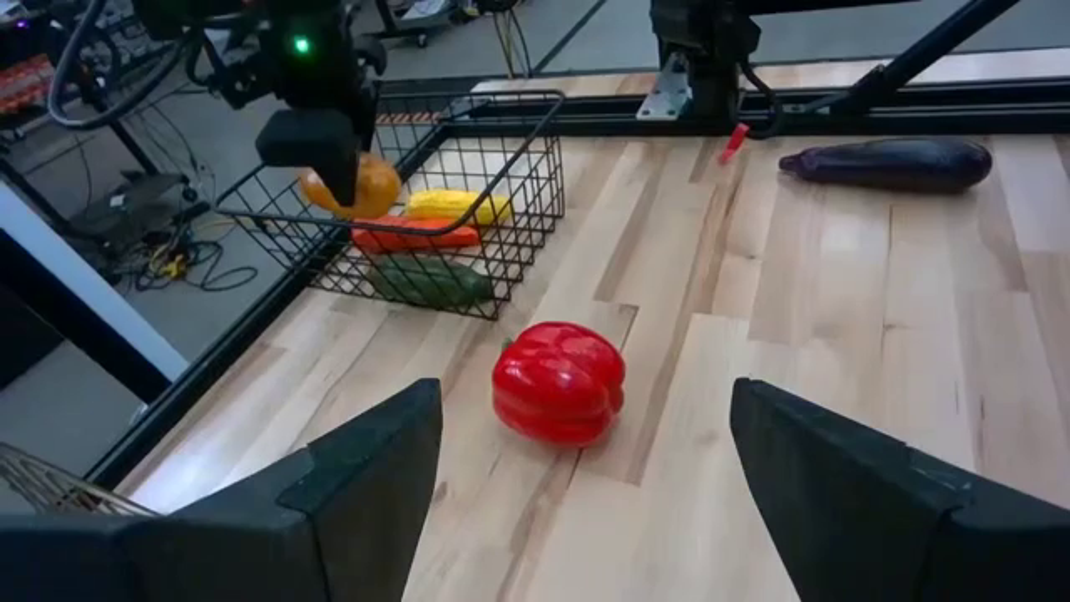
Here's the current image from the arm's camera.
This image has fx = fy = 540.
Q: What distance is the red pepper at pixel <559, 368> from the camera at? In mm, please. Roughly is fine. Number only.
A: 337
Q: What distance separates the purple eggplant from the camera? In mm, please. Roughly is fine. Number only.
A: 463
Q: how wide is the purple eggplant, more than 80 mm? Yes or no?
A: No.
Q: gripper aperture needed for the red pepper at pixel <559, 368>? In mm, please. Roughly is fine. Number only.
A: 83
